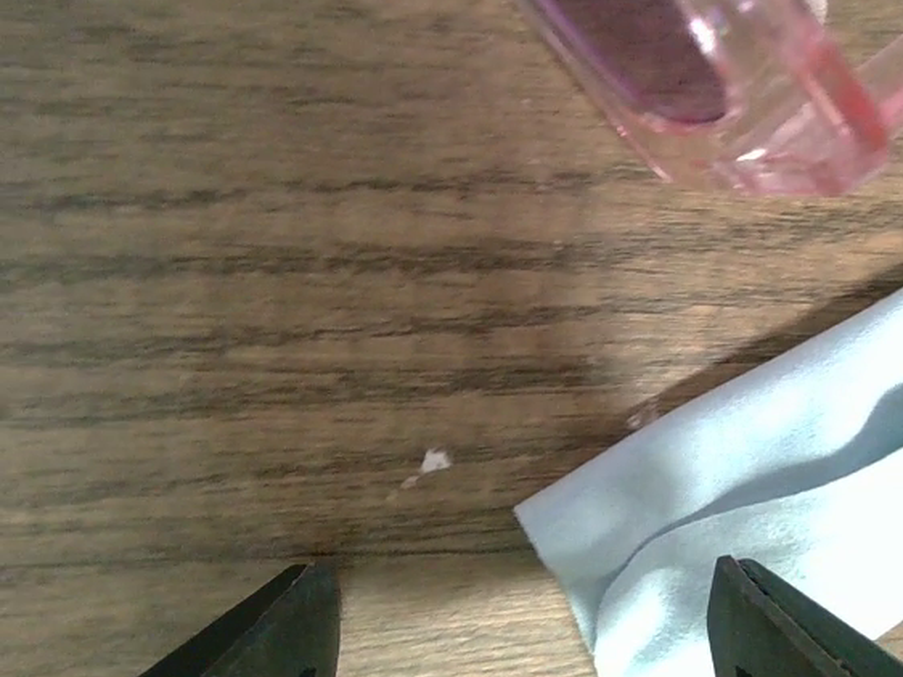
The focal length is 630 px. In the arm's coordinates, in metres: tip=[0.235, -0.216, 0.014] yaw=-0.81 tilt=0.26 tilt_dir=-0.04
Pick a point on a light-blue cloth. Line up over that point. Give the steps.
Light-blue cloth: at (858, 467)
Where the gripper would land: (514, 568)
Offset right in the image ≈ 0.058 m
Offset up in the image ≈ 0.014 m
Image right, in the arm's axes = (cos(yaw), sin(yaw)) = (cos(-0.81), sin(-0.81)) = (0.689, -0.724)
Image up, in the arm's axes = (-sin(yaw), cos(yaw)) = (0.724, 0.689)
Move = offset right · image right + offset up · image up = 0.058 · (0.689, -0.724) + 0.014 · (0.724, 0.689) = (0.050, -0.032) m
Goal = tip + move = (0.235, -0.216) + (0.050, -0.032) = (0.285, -0.248) m
Length of the move = √(0.050² + (-0.032)²) = 0.059 m
Lined up to begin with (within 0.02 m)? 0.059 ≥ 0.02, so no
